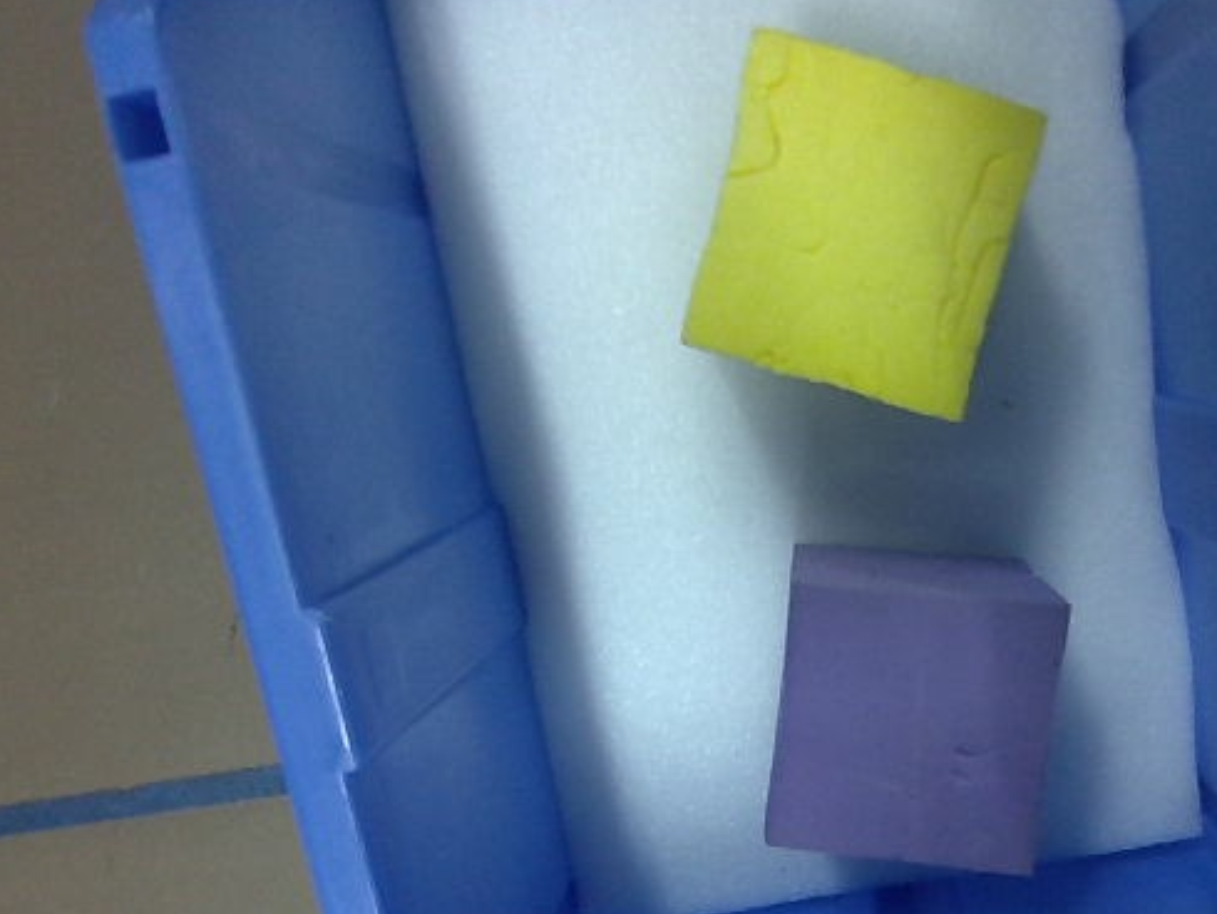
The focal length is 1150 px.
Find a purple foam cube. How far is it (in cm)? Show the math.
Location: (917, 709)
Edge pixels: (780, 694), (1055, 723)
Size in pixels = √((1055 - 780)² + (723 - 694)²) = 277 px
Physical size ≈ 5.7 cm
Depth = focal length × physical size / size in pixels = 1150 × 5.7 / 277 = 23.7 cm
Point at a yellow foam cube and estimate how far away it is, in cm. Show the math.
Location: (863, 217)
Edge pixels: (813, 381), (903, 71)
Size in pixels = √((903 - 813)² + (381 - 71)²) = 323 px
Physical size ≈ 6.0 cm
Depth = focal length × physical size / size in pixels = 1150 × 6.0 / 323 = 21.4 cm
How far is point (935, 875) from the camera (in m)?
0.318
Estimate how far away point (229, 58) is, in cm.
20.1
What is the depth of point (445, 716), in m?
0.246
